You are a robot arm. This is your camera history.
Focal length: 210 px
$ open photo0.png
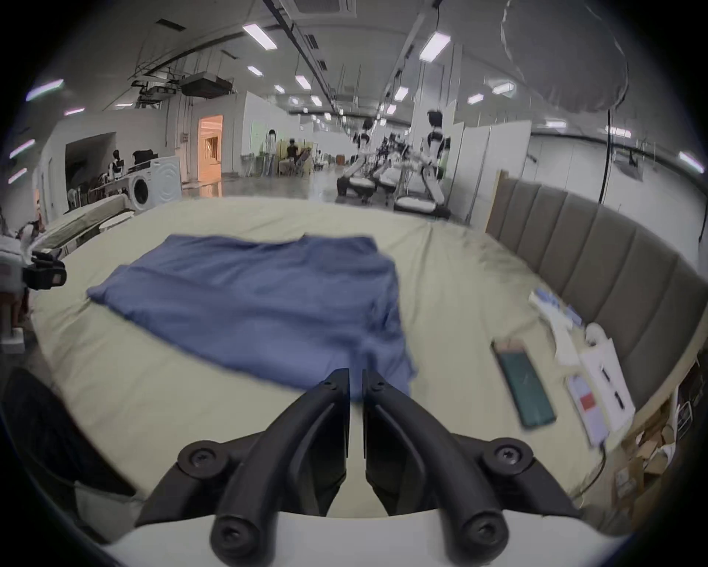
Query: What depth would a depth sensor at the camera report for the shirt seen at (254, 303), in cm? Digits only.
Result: 29.5
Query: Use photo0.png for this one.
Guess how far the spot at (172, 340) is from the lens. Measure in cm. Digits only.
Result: 21.0
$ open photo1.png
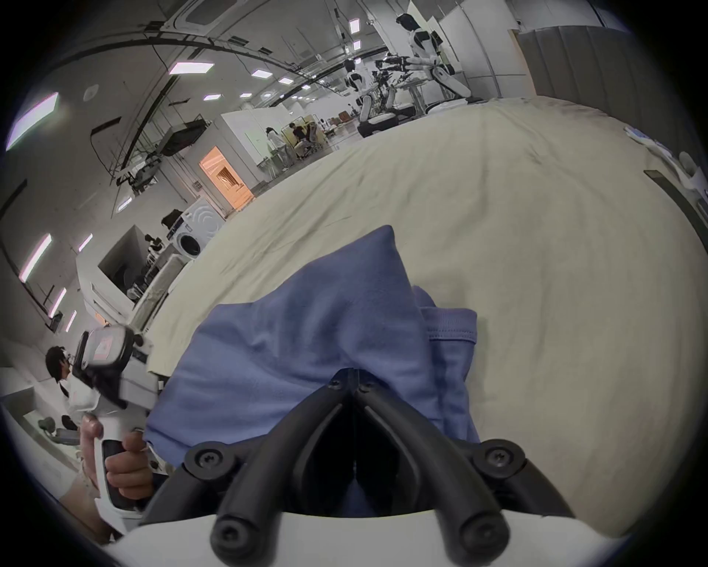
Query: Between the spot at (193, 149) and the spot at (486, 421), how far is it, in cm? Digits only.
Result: 917.3
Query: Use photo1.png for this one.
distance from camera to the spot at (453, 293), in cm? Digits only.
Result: 13.0
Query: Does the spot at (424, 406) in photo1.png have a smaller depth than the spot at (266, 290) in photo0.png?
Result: yes
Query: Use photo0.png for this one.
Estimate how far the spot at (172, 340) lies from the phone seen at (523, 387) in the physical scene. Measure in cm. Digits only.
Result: 49.4
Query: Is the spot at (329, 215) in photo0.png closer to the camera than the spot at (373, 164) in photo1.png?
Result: no
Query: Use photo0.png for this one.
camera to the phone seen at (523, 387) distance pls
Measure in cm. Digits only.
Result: 21.0
